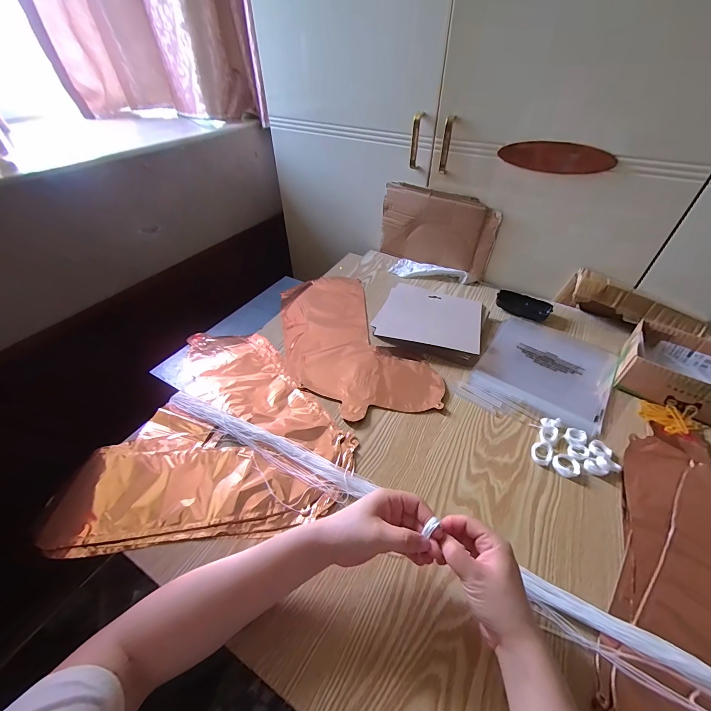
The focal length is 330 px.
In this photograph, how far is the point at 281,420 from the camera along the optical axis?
520 millimetres

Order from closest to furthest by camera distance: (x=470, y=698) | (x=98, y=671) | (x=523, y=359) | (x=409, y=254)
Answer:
1. (x=98, y=671)
2. (x=470, y=698)
3. (x=523, y=359)
4. (x=409, y=254)

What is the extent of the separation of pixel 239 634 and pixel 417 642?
178 mm

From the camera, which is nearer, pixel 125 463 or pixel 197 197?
pixel 125 463

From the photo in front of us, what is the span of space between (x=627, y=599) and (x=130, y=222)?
1155mm

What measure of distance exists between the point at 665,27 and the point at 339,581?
2.883 feet

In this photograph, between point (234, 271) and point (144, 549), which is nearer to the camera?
point (144, 549)

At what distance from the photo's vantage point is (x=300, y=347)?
2.140ft

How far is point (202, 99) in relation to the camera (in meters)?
1.046

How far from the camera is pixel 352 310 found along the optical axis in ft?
2.391

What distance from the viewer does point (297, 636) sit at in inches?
13.08

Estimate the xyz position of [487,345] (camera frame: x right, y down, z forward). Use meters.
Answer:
(0.259, -0.020, 0.649)

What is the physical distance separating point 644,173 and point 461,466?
0.601 metres

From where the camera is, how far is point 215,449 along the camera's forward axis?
1.602ft

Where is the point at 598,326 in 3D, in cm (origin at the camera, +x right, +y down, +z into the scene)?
(51.2, -6.1, 69.5)

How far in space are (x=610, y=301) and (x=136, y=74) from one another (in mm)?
1686

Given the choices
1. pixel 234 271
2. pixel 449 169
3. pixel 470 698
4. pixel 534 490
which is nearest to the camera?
pixel 470 698

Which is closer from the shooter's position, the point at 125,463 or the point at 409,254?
the point at 125,463

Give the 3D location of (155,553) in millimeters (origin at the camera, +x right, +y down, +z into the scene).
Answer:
(-236, 234, 389)

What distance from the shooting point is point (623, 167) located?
0.584 m

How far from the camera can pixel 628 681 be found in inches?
12.15

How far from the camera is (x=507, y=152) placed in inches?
25.36

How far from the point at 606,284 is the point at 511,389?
1.076 ft
